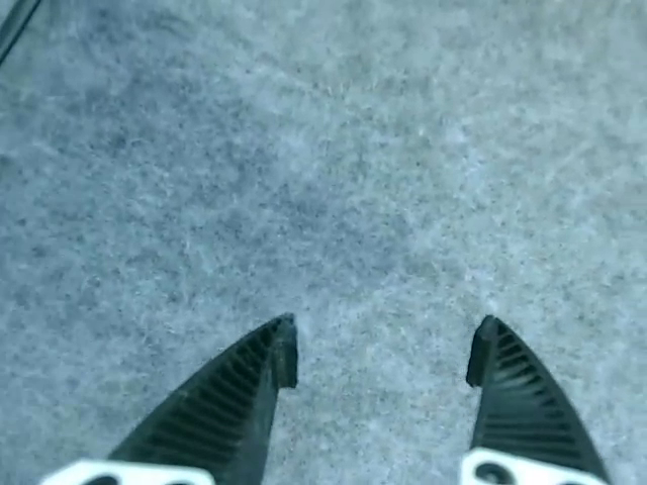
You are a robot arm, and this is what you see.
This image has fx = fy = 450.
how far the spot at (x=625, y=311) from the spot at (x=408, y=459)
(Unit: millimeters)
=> 88 millimeters
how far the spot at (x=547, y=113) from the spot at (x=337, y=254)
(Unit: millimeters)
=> 85 millimeters
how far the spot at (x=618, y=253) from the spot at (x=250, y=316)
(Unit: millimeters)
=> 124 millimeters
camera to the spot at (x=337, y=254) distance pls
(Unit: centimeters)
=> 14.7 centimeters
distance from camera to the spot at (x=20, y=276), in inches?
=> 5.5 inches
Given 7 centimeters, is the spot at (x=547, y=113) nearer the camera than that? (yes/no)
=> no
